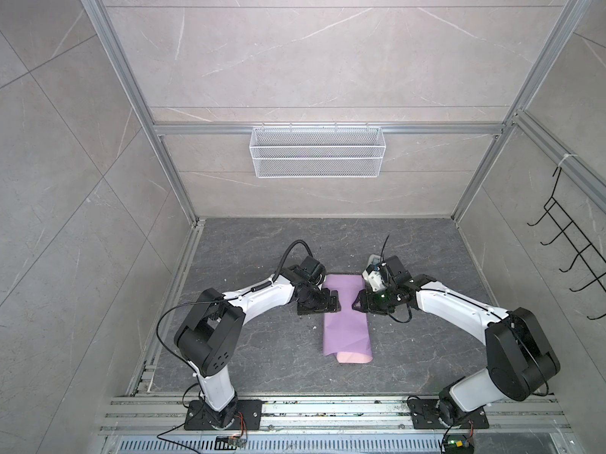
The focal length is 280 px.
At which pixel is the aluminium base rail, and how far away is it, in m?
(387, 419), 0.746 m
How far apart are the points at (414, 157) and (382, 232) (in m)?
0.321
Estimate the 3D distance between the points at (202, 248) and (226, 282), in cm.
21.1
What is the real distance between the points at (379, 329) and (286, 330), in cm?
30.7
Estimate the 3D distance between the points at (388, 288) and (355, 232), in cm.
45.4
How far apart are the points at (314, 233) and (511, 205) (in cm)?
71.6
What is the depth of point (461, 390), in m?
0.617
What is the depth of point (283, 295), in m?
0.619
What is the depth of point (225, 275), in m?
1.043
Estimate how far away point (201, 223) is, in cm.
124.0
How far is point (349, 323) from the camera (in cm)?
84.6
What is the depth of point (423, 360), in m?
0.848
